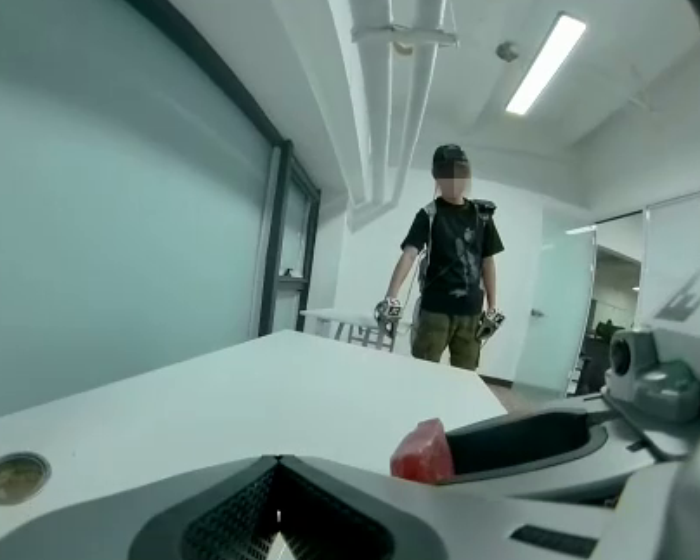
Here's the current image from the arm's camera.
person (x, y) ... 451,259
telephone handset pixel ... Telephone handset not visible.
